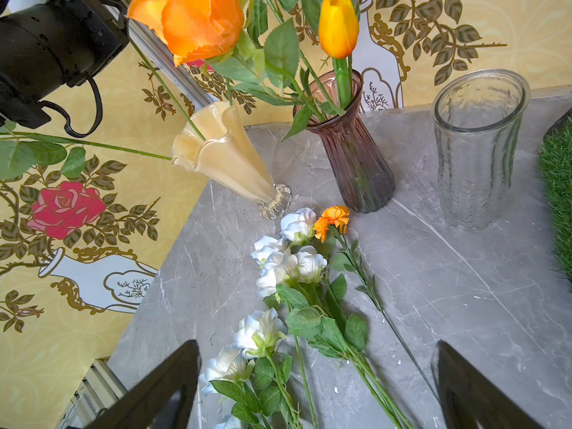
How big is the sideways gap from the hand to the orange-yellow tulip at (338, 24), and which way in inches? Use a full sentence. Measured left/right from the fingertips, the orange-yellow tulip at (338, 24) sits 0.8 inches to the right.
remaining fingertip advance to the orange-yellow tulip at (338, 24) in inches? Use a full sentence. Counting only the direction the gripper points, the orange-yellow tulip at (338, 24) is ahead of the jaw tips by 6.9 inches.
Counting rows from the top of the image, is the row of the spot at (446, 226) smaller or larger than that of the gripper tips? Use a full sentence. The row number is smaller for the spot at (446, 226).
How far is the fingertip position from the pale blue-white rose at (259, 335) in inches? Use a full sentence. The pale blue-white rose at (259, 335) lies roughly 13.3 inches from the fingertips.
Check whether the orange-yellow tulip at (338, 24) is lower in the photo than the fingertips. No.
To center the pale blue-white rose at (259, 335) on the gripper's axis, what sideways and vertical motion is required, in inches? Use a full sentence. Aligning the claw with the pale blue-white rose at (259, 335) in gripper coordinates takes 3.4 inches to the left and 9.9 inches down.
